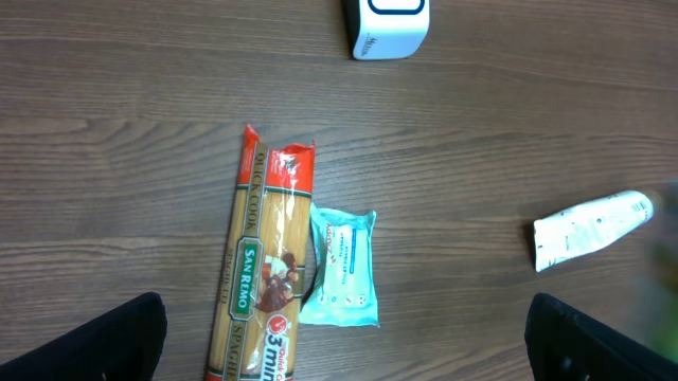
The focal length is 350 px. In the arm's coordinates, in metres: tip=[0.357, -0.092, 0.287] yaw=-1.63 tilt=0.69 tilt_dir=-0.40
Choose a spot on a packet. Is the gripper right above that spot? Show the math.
Packet: pixel (340, 305)
Going straight down, the gripper lands at: (267, 270)
Offset right in the image ≈ 0.077 m
Offset up in the image ≈ -0.035 m
Image right, in the arm's axes = (cos(yaw), sin(yaw)) = (cos(-1.63), sin(-1.63)) = (-0.059, -0.998)
Image up, in the arm's axes = (-sin(yaw), cos(yaw)) = (0.998, -0.059)
Move = offset right × image right + offset up × image up = 0.077 × (-0.059, -0.998) + (-0.035) × (0.998, -0.059) = (-0.039, -0.075) m
Target = tip + move = (0.357, -0.092) + (-0.039, -0.075) = (0.318, -0.167) m
Distance to move = √((-0.039)² + (-0.075)²) = 0.085 m
Lined up (within 0.02 m)? 0.085 ≥ 0.02, so no
